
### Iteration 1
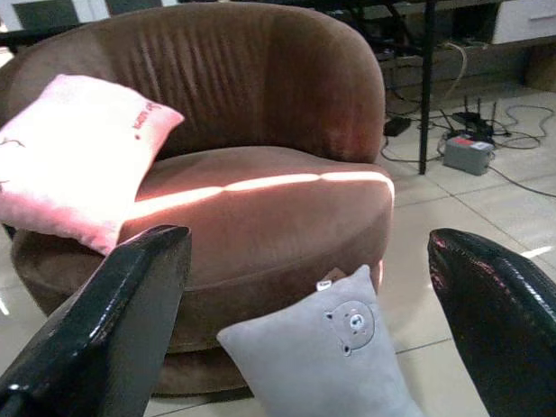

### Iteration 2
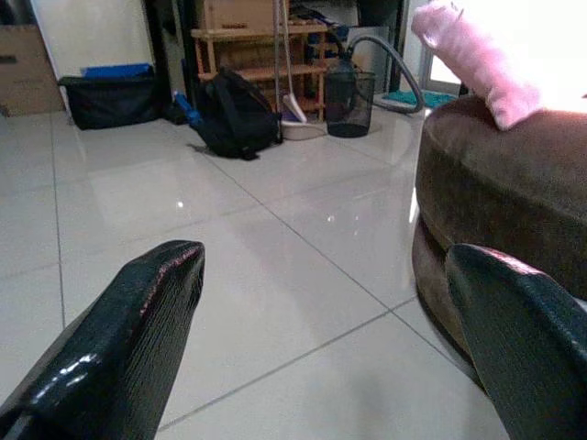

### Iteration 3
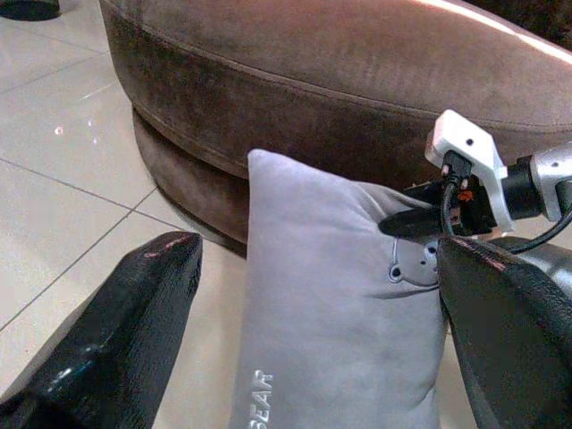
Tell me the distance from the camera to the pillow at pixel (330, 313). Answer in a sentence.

Measured from the camera, the pillow at pixel (330, 313) is 0.319 m away.

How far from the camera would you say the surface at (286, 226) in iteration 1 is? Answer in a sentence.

The depth of the surface at (286, 226) in iteration 1 is 0.610 m.

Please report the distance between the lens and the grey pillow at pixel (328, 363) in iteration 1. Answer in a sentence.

The depth of the grey pillow at pixel (328, 363) in iteration 1 is 0.536 m.

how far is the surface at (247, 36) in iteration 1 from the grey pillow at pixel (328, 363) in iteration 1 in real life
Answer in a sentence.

The real-world distance between the grey pillow at pixel (328, 363) in iteration 1 and the surface at (247, 36) in iteration 1 is approximately 0.783 m.

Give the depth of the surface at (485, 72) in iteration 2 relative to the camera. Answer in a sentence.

Looking through the camera, the surface at (485, 72) in iteration 2 is about 0.487 m away.

